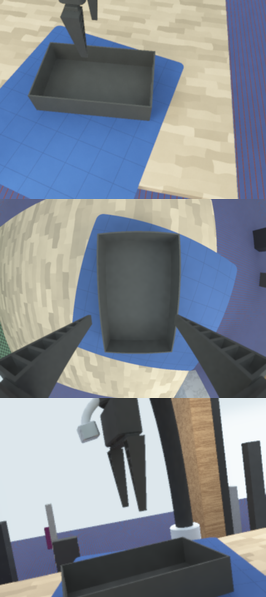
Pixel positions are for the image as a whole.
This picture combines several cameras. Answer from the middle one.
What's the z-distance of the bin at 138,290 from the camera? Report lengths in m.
approximately 0.262 m
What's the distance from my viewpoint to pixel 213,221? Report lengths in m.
approximately 0.216 m
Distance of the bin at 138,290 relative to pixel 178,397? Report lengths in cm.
approximately 147.0 cm
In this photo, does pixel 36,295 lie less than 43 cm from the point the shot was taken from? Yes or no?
yes
